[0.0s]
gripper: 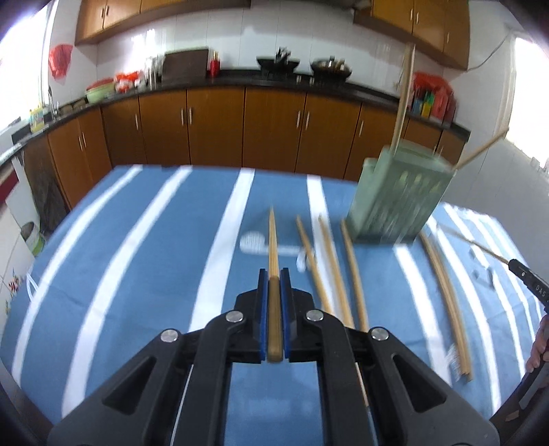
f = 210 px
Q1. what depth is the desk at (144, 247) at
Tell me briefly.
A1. Around 9.4 inches.

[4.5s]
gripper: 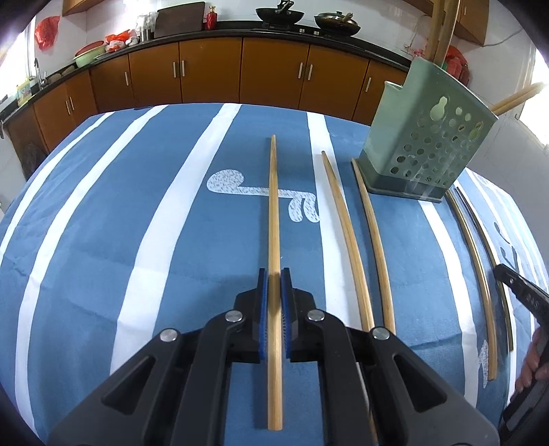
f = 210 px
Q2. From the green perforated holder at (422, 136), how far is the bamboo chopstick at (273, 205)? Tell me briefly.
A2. About 5.8 inches, straight-line.

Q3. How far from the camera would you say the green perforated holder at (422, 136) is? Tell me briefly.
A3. Roughly 5.5 inches.

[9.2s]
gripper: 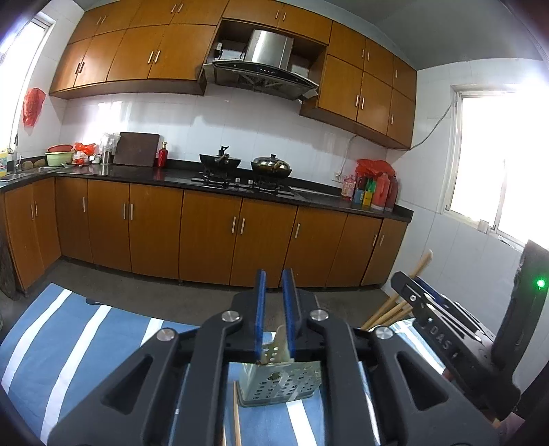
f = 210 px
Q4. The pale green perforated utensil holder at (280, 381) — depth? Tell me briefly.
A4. I'd estimate 8.5 inches.

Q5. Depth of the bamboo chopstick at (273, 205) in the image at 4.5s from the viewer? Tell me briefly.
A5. It's about 6.5 inches away.

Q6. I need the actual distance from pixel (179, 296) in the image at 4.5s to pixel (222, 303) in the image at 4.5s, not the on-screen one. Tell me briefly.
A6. Somewhere around 1.1 inches.

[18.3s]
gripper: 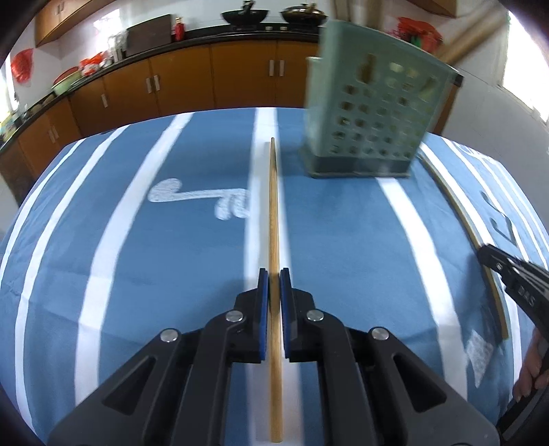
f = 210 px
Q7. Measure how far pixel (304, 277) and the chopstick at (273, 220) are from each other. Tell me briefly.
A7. That's roughly 1.9 inches.

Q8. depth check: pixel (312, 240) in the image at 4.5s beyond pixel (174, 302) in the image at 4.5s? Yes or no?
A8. yes

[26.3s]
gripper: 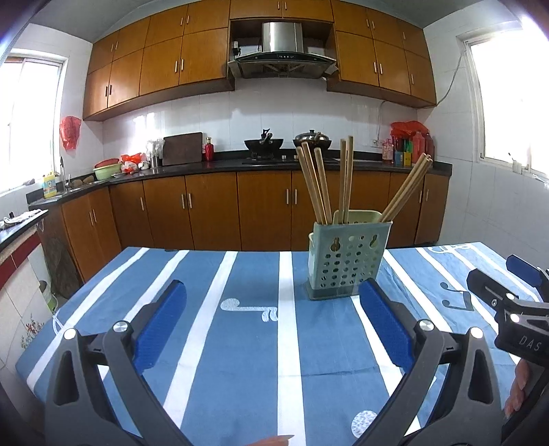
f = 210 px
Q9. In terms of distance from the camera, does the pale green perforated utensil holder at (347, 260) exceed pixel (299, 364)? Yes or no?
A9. yes

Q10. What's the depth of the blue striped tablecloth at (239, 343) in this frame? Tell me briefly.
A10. That's 10.1 inches.

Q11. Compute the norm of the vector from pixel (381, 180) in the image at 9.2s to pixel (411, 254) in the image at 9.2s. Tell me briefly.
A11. Just about 29.1 inches.

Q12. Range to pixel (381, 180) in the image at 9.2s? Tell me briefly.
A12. About 68.0 inches.

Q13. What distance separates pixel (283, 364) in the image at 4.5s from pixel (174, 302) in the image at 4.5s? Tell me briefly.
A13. About 2.9 inches.

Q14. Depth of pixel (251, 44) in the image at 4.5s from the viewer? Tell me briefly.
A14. Around 33.3 inches.

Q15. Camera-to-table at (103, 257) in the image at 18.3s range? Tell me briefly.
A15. It's 5.1 inches away.

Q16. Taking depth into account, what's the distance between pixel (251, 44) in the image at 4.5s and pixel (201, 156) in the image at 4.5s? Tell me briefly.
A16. 44.3 inches or so.

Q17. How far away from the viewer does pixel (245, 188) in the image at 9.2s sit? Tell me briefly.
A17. 53.6 inches or so.

